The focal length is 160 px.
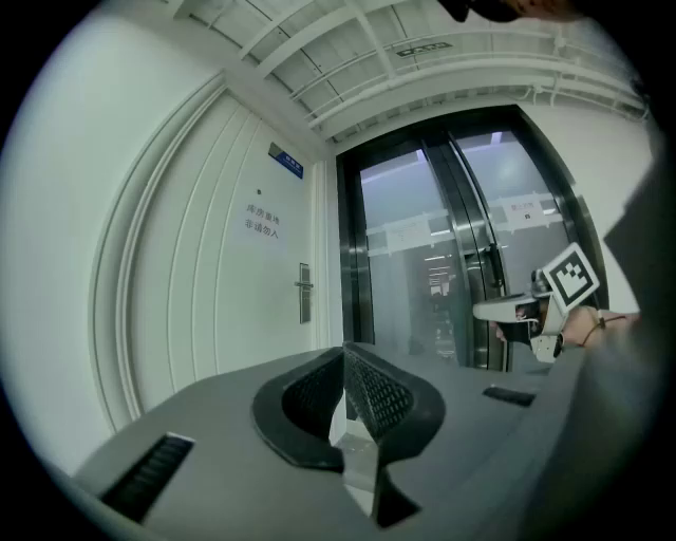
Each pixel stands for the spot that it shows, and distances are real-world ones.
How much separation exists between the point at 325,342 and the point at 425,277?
0.768 meters

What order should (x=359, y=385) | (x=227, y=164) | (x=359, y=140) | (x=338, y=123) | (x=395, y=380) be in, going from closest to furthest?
(x=395, y=380) → (x=359, y=385) → (x=227, y=164) → (x=338, y=123) → (x=359, y=140)

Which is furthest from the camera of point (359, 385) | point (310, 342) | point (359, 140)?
point (359, 140)

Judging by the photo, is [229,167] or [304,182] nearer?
[229,167]

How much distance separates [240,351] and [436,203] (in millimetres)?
1442

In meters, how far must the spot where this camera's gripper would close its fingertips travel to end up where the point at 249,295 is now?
0.622

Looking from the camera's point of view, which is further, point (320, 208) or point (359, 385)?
point (320, 208)

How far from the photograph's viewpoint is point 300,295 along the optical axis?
2.775ft

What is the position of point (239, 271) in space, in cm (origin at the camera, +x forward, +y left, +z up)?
(57.1, 40.2, -1.0)

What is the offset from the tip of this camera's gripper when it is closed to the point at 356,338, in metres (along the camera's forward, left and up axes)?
(1.019, -0.114, -0.472)

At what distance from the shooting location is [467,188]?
0.883 meters

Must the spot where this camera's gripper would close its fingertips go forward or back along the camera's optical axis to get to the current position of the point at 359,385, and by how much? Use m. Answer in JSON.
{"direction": "back", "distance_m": 0.026}

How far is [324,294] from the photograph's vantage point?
0.950 meters

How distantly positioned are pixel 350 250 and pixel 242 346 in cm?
96.3

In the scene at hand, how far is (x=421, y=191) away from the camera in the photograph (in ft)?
3.546

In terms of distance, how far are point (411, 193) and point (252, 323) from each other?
1.341 meters

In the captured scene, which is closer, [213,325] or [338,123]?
[213,325]

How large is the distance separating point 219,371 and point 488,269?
56.40 inches

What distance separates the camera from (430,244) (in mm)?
1006

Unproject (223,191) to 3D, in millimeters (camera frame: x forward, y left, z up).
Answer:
(529, 479, 316)

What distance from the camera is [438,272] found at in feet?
3.130

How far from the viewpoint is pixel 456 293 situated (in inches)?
34.34

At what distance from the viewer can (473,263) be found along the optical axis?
82.0 cm

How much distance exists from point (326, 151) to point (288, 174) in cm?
67.6

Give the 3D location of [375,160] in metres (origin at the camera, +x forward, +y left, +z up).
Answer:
(1.339, -0.340, 1.047)

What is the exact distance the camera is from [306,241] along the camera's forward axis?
0.954m

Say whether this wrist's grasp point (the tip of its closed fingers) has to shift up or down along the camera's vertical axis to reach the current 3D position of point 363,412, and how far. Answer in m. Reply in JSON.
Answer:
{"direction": "down", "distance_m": 0.036}
